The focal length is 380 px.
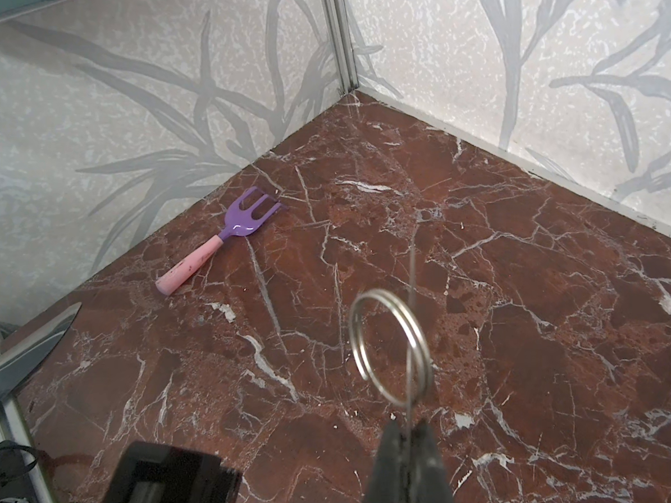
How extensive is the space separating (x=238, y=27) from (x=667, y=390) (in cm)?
78.8

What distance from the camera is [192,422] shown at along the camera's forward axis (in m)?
0.492

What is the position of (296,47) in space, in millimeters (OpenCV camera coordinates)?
(-73, -380, 752)

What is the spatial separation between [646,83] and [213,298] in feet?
2.100

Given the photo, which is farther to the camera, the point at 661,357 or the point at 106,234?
the point at 106,234

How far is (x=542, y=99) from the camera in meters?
0.529

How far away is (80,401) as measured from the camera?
546 millimetres

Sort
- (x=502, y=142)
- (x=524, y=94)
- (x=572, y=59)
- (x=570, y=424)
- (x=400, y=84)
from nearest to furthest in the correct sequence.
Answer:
(x=570, y=424) < (x=572, y=59) < (x=524, y=94) < (x=502, y=142) < (x=400, y=84)

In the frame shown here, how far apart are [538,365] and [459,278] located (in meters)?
0.142

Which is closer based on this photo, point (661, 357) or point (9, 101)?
point (661, 357)

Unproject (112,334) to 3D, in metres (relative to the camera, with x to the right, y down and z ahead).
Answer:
(-0.295, 0.102, 0.592)

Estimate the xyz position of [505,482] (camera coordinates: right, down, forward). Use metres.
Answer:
(0.171, 0.216, 0.372)

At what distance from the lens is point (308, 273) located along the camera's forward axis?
57.1cm

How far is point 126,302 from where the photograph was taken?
2.031 ft

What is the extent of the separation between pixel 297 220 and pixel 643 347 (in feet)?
1.654

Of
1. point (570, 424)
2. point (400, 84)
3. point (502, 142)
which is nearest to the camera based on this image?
point (570, 424)

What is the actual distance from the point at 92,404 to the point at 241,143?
461 millimetres

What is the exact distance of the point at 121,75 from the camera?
60.9cm

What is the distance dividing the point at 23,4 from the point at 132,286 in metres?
0.348

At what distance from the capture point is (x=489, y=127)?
2.099 ft

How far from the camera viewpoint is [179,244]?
2.169 ft

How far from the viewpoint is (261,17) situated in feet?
2.234

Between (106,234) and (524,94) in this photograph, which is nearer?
(524,94)
